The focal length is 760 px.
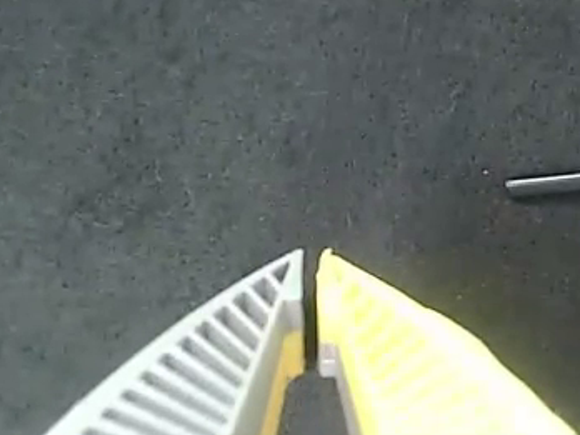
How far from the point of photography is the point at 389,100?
16.4 cm

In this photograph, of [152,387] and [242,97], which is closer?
[152,387]

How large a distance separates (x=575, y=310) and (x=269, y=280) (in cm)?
7.7

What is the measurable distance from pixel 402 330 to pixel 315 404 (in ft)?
0.218

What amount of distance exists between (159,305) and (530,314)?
81mm

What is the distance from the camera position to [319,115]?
0.543 feet

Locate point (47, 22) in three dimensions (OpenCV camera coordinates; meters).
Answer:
(-0.054, -0.044, 0.172)

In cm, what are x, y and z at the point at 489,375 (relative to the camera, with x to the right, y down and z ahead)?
(2.5, 2.0, 9.6)

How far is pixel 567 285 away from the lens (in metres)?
0.161

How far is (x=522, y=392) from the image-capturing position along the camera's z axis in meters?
0.093

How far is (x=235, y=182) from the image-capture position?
16.9 centimetres

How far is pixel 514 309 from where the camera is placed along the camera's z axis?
0.532ft

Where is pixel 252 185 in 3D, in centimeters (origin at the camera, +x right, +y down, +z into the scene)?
(-0.8, -0.7, 16.8)

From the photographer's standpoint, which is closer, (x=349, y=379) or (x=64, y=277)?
(x=349, y=379)

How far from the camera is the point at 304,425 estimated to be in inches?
6.65

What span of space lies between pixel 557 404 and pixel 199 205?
0.088m

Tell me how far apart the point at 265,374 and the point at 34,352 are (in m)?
0.089

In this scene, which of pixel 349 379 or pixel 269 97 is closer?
pixel 349 379

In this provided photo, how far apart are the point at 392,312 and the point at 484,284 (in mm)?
58

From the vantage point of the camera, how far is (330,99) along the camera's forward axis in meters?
0.165

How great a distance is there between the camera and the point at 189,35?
16.8 centimetres
